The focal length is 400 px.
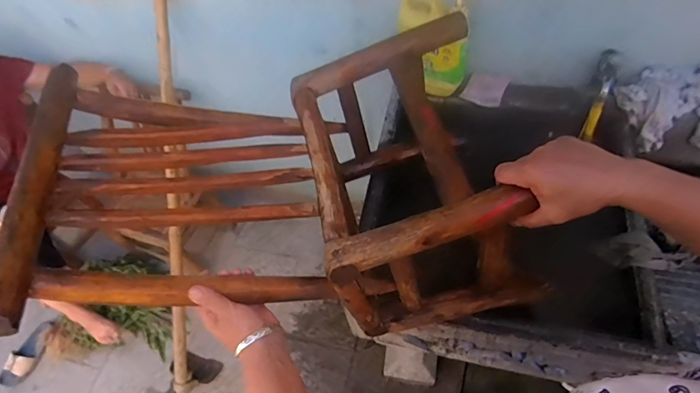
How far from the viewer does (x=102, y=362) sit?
149.0 centimetres

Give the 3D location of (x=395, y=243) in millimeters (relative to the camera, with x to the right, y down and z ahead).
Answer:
(50, 54, 457)

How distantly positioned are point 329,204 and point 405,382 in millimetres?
988

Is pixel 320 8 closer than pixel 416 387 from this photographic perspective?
Yes

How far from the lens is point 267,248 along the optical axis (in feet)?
5.543

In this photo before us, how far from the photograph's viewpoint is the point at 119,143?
0.545m

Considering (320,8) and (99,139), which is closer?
(99,139)

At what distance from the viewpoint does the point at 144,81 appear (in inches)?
54.67

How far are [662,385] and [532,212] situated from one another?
20.8 centimetres

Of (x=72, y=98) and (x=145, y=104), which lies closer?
(x=72, y=98)

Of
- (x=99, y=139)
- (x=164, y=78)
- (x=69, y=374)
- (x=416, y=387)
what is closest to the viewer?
(x=99, y=139)

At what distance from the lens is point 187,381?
130.1 cm

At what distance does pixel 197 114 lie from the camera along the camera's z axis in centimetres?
65.2

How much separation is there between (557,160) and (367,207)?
1.482 ft

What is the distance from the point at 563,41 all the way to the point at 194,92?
1110mm

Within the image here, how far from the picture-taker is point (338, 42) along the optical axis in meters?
1.072

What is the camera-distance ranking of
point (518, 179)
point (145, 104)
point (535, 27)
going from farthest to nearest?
1. point (535, 27)
2. point (145, 104)
3. point (518, 179)

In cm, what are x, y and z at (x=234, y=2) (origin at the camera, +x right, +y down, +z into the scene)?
(-30.6, -50.8, 107.6)

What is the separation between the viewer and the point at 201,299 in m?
0.453

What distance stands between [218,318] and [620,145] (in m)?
0.898

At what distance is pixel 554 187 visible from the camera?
413mm

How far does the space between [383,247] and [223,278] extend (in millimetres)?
200

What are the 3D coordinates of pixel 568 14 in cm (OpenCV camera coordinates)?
(51.9, -43.1, 100.2)
